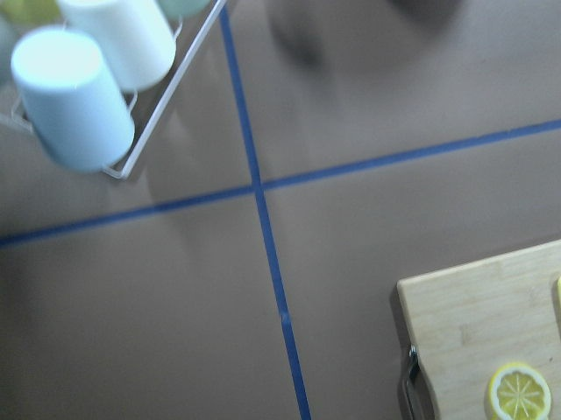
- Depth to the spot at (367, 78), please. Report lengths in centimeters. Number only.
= 42.7
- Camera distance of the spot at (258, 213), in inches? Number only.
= 16.5
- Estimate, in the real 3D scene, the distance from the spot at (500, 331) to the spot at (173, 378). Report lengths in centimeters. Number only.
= 32.3
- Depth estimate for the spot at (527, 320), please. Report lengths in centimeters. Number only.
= 39.4
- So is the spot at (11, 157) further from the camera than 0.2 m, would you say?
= yep
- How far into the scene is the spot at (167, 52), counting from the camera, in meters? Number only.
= 0.338
